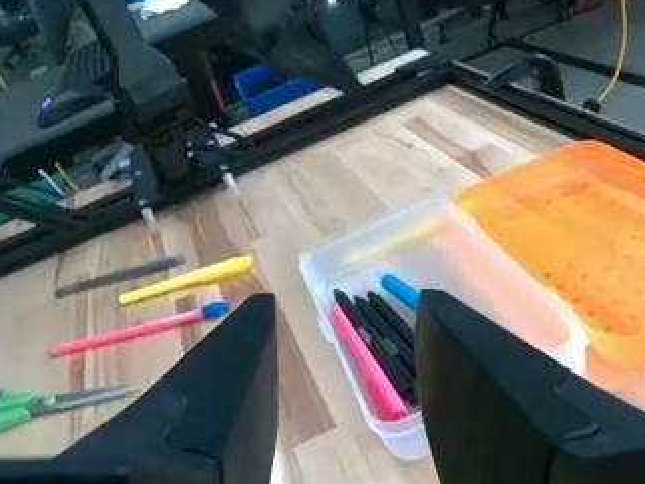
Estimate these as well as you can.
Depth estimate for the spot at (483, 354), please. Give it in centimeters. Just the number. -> 8.1
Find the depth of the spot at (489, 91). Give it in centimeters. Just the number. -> 74.2
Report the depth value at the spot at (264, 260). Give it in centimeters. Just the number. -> 61.1
